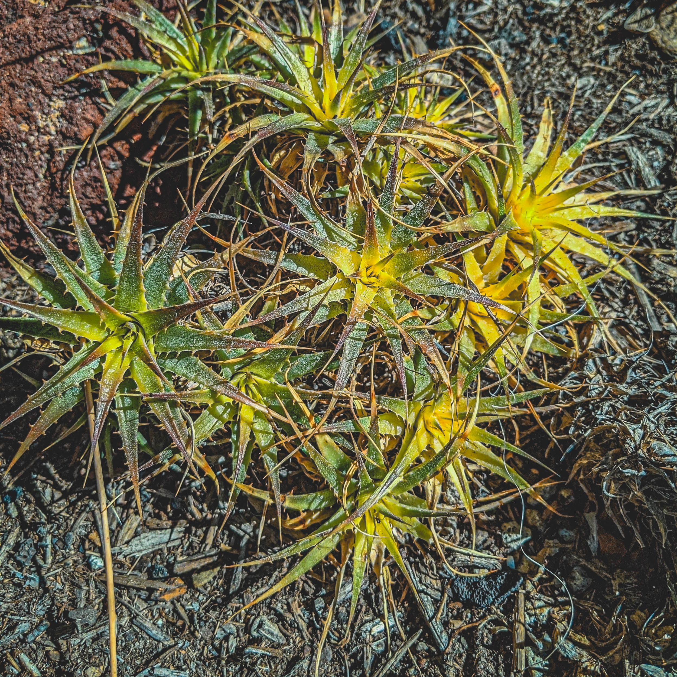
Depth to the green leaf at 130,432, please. 43.5 centimetres
